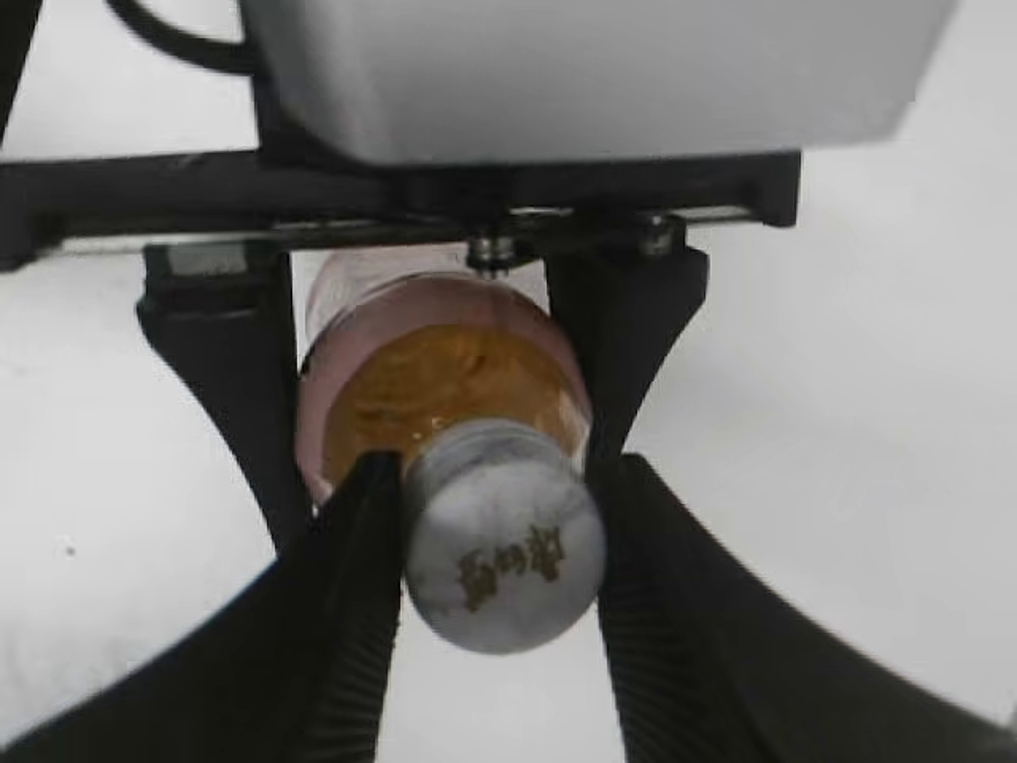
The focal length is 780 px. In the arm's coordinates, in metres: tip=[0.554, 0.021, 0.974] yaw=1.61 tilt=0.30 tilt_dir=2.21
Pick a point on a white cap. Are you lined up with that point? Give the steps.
White cap: pixel (506, 549)
Where the gripper would land: (504, 515)
Offset right in the picture ≈ -0.006 m
Offset up in the picture ≈ 0.005 m (measured parallel to the ground, though from here the point appears below the landing spot)
Picture right, in the arm's axes = (cos(yaw), sin(yaw)) = (cos(1.61), sin(1.61)) = (-0.039, 0.999)
Picture up, in the arm's axes = (-sin(yaw), cos(yaw)) = (-0.999, -0.039)
Move = offset right × picture right + offset up × picture up = -0.006 × (-0.039, 0.999) + 0.005 × (-0.999, -0.039) = (-0.005, -0.006) m
Target = tip + move = (0.554, 0.021) + (-0.005, -0.006) = (0.549, 0.015) m
Length of the move = √((-0.005)² + (-0.006)²) = 0.008 m
Lined up (within 0.02 m)? 0.008 < 0.02, so yes
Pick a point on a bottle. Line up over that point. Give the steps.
Bottle: pixel (436, 364)
Where the gripper would land: (504, 515)
Offset right in the picture ≈ -0.006 m
Offset up in the picture ≈ 0.018 m
Picture right, in the arm's axes = (cos(yaw), sin(yaw)) = (cos(1.61), sin(1.61)) = (-0.039, 0.999)
Picture up, in the arm's axes = (-sin(yaw), cos(yaw)) = (-0.999, -0.039)
Move = offset right × picture right + offset up × picture up = -0.006 × (-0.039, 0.999) + 0.018 × (-0.999, -0.039) = (-0.018, -0.007) m
Target = tip + move = (0.554, 0.021) + (-0.018, -0.007) = (0.536, 0.014) m
Length of the move = √((-0.018)² + (-0.007)²) = 0.019 m
Lined up before the move (within 0.02 m)? 0.019 < 0.02, so yes
